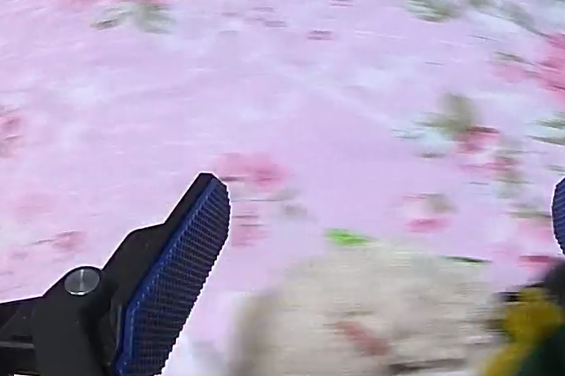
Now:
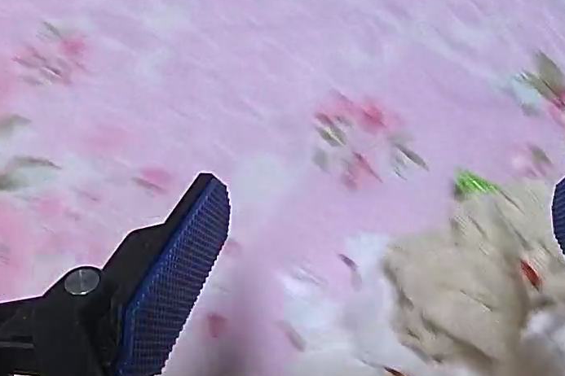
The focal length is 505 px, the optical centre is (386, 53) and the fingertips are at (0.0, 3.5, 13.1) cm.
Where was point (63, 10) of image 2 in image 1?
[4, 89]
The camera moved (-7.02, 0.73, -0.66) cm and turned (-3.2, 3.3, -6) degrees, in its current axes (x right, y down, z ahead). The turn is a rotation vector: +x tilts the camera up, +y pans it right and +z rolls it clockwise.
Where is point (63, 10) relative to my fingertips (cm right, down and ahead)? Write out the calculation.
Same point in image 1: (4, 89)
Lens distortion: too large to triangulate
Depth by eye ≈ 23.5 cm
Right of the camera ≈ -17.8 cm
Down from the camera ≈ -2.3 cm
Offset = (right, down, depth) - fingertips = (-17.8, -2.3, 23.5) - (0.0, 3.5, 13.1) = (-17.8, -5.8, 10.4) cm
Between the fingers? no
